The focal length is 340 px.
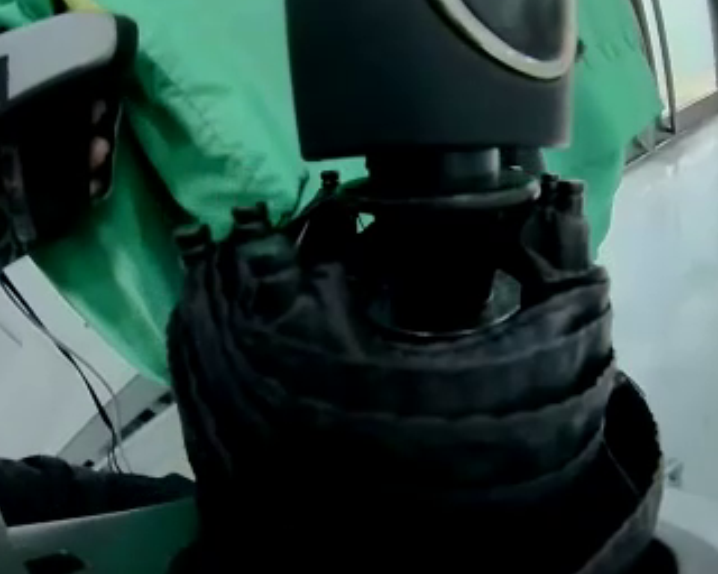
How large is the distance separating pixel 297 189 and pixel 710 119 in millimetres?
2545

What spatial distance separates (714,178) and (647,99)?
162.3 cm

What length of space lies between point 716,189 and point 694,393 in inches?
42.95

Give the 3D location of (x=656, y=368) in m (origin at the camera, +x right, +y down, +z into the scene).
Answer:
(0.850, 0.239, 0.721)

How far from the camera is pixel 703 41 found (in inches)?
41.54

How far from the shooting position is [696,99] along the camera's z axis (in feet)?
3.948

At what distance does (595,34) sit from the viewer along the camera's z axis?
19.5 centimetres

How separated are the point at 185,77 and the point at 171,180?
55 millimetres

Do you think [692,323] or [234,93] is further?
[692,323]

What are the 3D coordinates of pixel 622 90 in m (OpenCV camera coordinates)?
(0.215, -0.179, 0.213)

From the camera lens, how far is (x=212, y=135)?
16.2 centimetres

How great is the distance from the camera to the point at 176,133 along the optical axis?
0.540 feet

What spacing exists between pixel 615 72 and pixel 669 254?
1.207 m

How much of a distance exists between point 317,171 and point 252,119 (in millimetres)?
44

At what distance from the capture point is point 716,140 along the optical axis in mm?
1122

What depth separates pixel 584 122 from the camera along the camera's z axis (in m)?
0.227

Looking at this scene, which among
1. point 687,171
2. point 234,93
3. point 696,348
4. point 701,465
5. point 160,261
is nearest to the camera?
point 234,93

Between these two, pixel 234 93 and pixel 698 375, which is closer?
pixel 234 93

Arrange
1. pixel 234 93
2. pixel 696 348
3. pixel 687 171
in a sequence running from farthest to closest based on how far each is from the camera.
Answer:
pixel 687 171
pixel 696 348
pixel 234 93

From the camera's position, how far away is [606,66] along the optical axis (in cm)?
20.4

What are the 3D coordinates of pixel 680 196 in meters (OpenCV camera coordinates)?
(1.417, -0.450, 1.067)

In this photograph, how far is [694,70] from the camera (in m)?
1.135

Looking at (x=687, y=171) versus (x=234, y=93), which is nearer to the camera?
(x=234, y=93)
